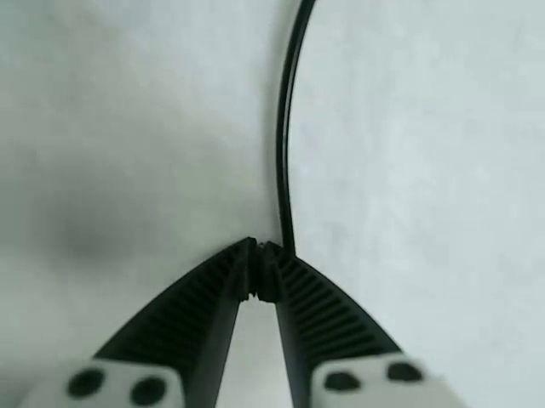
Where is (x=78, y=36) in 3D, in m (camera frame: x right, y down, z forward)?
(-0.055, -0.046, 0.105)

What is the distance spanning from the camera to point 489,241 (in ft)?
0.455

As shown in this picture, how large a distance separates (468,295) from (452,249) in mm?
23

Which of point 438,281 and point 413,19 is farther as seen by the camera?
point 438,281

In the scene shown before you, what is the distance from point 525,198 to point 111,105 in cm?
13.8

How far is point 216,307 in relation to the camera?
9.6 cm

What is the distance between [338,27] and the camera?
0.109m

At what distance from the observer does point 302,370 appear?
3.25 inches

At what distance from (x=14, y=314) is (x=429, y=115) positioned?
0.157 m

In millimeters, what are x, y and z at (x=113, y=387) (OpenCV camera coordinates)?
(-30, 33, 70)

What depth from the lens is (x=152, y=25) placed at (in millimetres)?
104

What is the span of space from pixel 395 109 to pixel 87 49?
9.0 centimetres

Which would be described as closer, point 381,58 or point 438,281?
point 381,58

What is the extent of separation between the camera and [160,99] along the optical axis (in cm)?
10.9

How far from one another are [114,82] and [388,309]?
124mm

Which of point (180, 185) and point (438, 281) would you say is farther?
point (438, 281)

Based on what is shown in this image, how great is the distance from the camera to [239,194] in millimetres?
123

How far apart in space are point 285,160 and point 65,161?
0.220 feet

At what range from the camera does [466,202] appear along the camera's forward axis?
0.131 metres

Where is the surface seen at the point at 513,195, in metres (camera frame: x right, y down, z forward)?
(0.080, -0.003, 0.132)

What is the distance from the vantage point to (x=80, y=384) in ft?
0.234
